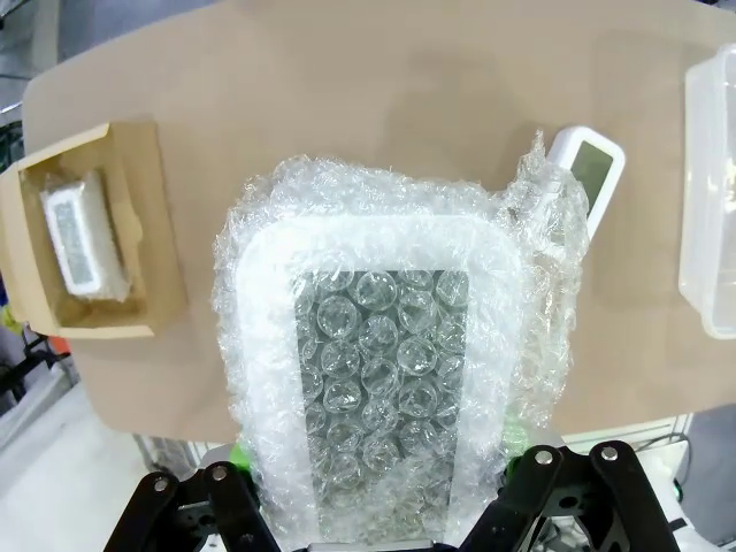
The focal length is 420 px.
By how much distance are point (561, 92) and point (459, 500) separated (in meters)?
0.430

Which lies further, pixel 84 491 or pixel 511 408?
pixel 84 491

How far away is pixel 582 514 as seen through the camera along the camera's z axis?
0.090 m

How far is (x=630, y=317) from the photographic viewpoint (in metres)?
0.463

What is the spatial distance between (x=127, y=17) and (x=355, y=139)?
148.5cm

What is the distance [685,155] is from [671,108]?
0.060 m

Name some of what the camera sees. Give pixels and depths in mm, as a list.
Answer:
- wrap (385, 381): 93 mm

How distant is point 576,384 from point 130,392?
0.664 metres

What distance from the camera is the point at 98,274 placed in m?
0.449

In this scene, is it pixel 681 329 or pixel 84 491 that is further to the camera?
pixel 84 491

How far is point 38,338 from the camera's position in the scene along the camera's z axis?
4.972 feet

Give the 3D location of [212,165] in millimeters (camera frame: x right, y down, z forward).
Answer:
(-185, -137, 450)

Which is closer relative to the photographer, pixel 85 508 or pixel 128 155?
pixel 128 155

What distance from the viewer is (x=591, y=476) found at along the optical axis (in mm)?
88

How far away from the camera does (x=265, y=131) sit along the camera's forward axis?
433 mm

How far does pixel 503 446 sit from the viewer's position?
10.0cm

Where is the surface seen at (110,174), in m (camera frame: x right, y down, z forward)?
(-0.341, -0.142, 0.460)

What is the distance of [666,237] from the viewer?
16.71 inches
